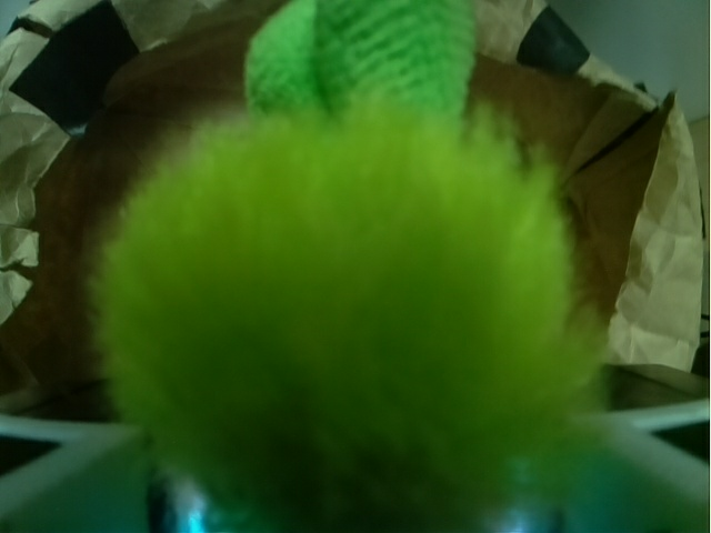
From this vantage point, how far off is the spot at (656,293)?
10.2 cm.
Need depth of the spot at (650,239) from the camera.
10.1 cm.
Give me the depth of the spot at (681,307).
10.1 cm.
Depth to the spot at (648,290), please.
10.3 cm.
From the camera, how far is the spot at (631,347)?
10.8 cm.
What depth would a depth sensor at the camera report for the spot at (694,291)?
9.9 cm.
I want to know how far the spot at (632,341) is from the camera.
10.8 cm.
